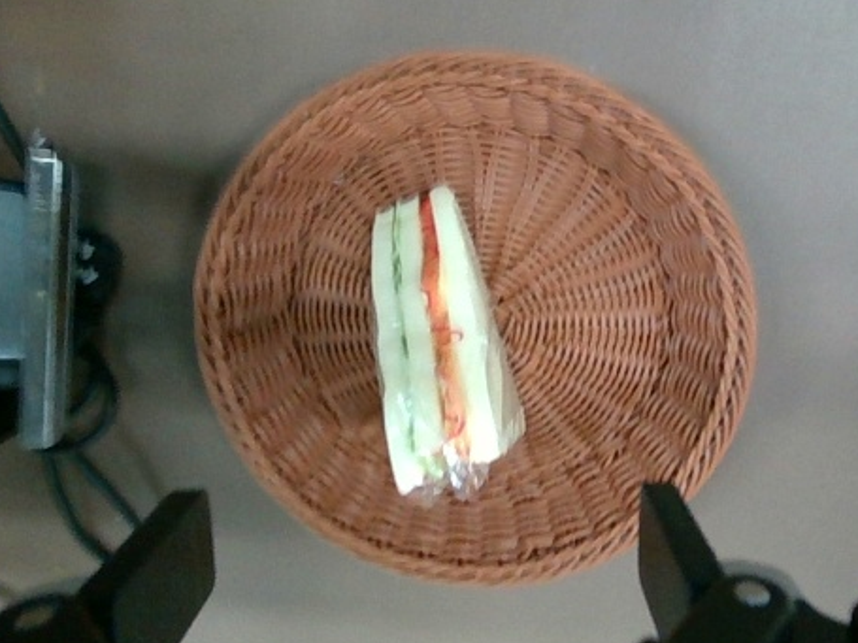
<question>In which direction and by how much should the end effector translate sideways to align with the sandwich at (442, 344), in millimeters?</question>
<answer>Measured left/right from the fingertips, the sandwich at (442, 344) sits 26 millimeters to the left.</answer>
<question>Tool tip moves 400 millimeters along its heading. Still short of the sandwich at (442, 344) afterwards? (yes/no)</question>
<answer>no</answer>
